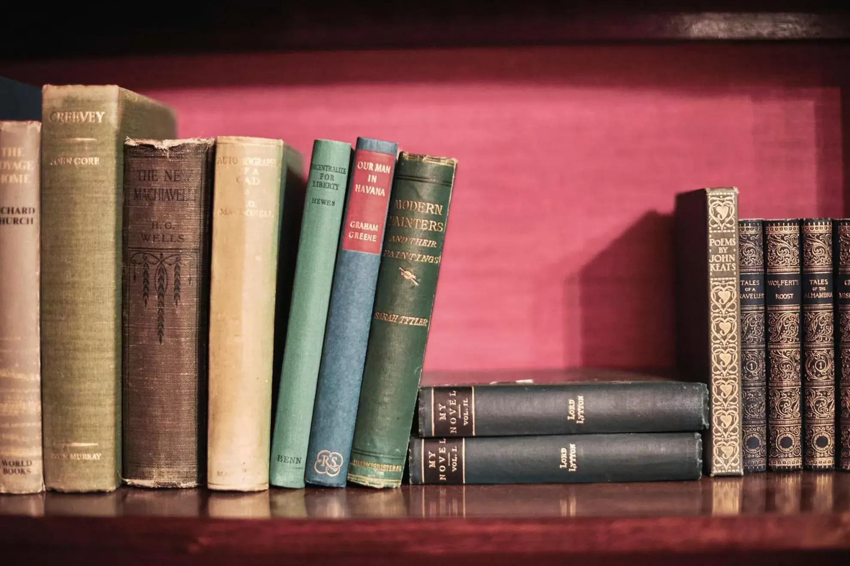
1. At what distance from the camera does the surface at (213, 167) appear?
62.2 centimetres.
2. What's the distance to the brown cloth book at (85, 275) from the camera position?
61.5 centimetres.
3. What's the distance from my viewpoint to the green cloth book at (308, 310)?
62.9 centimetres.
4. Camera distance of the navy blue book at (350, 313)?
63.0 centimetres.
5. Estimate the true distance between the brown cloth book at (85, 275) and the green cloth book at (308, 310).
12.1 centimetres.
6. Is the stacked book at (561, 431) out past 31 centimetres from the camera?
Yep.
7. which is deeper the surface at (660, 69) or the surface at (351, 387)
The surface at (660, 69).
